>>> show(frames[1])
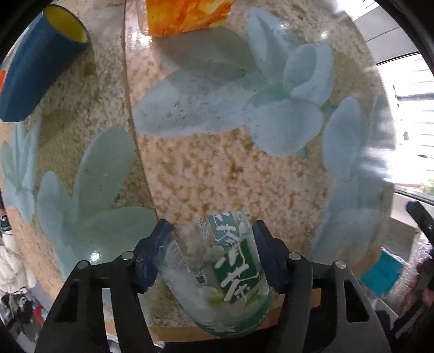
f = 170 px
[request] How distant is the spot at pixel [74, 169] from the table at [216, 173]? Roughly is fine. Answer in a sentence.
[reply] The real-world distance between the table at [216, 173] and the spot at pixel [74, 169] is approximately 12 cm.
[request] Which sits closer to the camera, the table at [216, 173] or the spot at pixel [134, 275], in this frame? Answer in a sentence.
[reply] Measured from the camera, the closer of the table at [216, 173] and the spot at pixel [134, 275] is the spot at pixel [134, 275].
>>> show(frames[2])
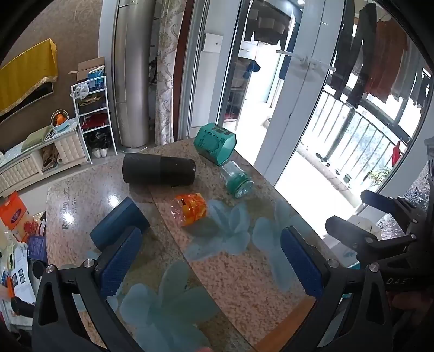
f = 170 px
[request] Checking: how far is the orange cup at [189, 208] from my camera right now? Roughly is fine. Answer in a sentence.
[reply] Relative to the camera, the orange cup at [189, 208] sits at a depth of 31 cm.
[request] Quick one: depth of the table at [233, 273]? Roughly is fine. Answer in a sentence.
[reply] The z-distance from the camera to the table at [233, 273] is 29 cm.
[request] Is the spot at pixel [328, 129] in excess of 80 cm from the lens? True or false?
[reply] True.
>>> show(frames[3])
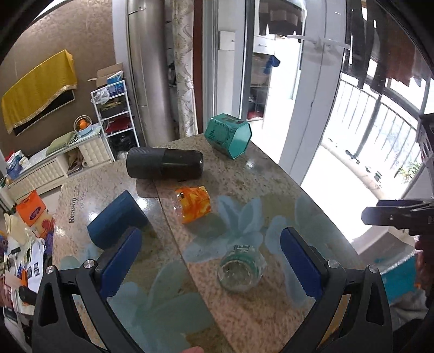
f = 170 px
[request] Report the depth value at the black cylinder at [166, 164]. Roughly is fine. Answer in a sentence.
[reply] The black cylinder at [166, 164] sits 34 cm from the camera.
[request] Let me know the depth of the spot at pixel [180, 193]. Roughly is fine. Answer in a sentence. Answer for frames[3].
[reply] From where the picture was taken, the spot at pixel [180, 193] is about 28 cm away.
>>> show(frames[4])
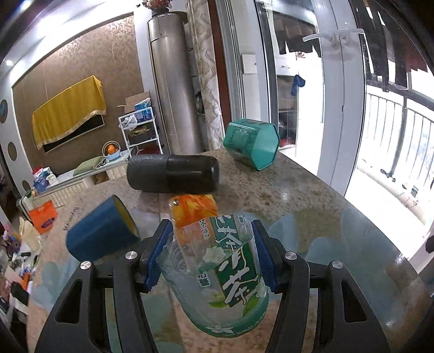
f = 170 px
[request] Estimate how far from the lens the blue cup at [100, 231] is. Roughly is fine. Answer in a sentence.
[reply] From the viewpoint of this photo, the blue cup at [100, 231] is 18 cm away.
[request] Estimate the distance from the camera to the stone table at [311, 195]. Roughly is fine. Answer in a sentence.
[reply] The camera sees the stone table at [311, 195] at a depth of 27 cm.
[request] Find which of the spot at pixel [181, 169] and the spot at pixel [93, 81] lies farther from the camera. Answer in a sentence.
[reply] In this photo, of the spot at pixel [181, 169] and the spot at pixel [93, 81], the more distant one is the spot at pixel [93, 81].
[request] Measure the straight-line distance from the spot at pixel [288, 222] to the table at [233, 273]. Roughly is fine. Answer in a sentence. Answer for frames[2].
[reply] A straight line from the spot at pixel [288, 222] to the table at [233, 273] would be 20 cm long.
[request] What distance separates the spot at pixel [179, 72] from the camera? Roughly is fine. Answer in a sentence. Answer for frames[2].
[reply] The range from the camera to the spot at pixel [179, 72] is 124 cm.
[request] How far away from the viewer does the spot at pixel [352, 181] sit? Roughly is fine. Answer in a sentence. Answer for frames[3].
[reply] The picture puts the spot at pixel [352, 181] at a depth of 150 cm.
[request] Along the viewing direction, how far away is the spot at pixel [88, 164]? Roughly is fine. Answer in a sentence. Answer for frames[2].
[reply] In camera coordinates, the spot at pixel [88, 164] has a depth of 132 cm.
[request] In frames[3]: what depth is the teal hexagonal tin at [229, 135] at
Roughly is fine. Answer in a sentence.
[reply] In camera coordinates, the teal hexagonal tin at [229, 135] has a depth of 40 cm.
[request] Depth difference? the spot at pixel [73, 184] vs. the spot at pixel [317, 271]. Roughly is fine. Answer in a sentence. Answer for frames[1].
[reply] Subtracting the depth of the spot at pixel [317, 271] from that of the spot at pixel [73, 184] gives 4 cm.
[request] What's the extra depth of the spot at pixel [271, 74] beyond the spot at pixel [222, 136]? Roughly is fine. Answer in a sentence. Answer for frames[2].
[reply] The spot at pixel [271, 74] sits deeper in the scene than the spot at pixel [222, 136], by 137 cm.
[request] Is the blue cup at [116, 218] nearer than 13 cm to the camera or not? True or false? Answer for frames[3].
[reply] False.
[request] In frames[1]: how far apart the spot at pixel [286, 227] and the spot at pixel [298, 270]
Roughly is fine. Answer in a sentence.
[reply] The vector from the spot at pixel [286, 227] to the spot at pixel [298, 270] has a length of 7 cm.
